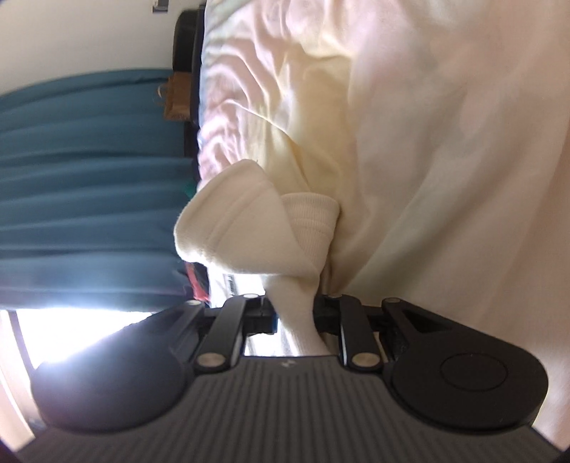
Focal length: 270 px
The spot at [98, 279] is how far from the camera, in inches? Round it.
approx. 51 in
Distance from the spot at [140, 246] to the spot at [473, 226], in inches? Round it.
approx. 66 in
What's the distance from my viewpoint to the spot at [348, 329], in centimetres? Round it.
approx. 7 cm
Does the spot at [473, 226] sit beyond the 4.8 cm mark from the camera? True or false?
true
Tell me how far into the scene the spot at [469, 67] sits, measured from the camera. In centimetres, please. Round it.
approx. 7 cm
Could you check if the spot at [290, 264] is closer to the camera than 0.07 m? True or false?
false
